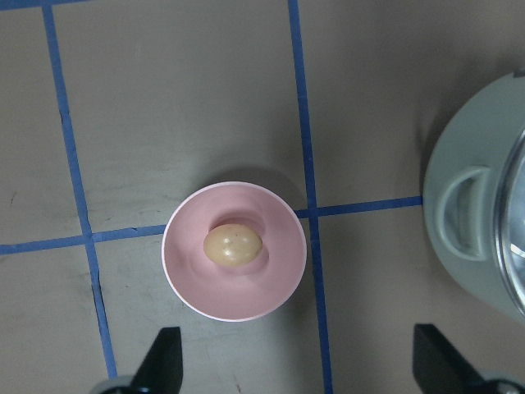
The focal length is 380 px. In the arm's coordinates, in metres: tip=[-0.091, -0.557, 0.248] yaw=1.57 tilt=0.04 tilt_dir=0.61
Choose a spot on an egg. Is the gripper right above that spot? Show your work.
Egg: pixel (234, 246)
Where the gripper would land: (271, 223)
Offset right in the image: about -0.037 m
Offset up in the image: about -0.016 m
Image right, in the arm's axes = (cos(yaw), sin(yaw)) = (cos(1.57), sin(1.57)) = (0.001, 1.000)
Image up, in the arm's axes = (-sin(yaw), cos(yaw)) = (-1.000, 0.001)
Move = offset right * image right + offset up * image up = -0.037 * (0.001, 1.000) + (-0.016) * (-1.000, 0.001) = (0.016, -0.037) m
Target = tip + move = (-0.091, -0.557) + (0.016, -0.037) = (-0.075, -0.594) m
Length of the move = sqrt(0.016^2 + (-0.037)^2) = 0.040 m
Lined up (within 0.02 m)? 0.040 >= 0.02, so no
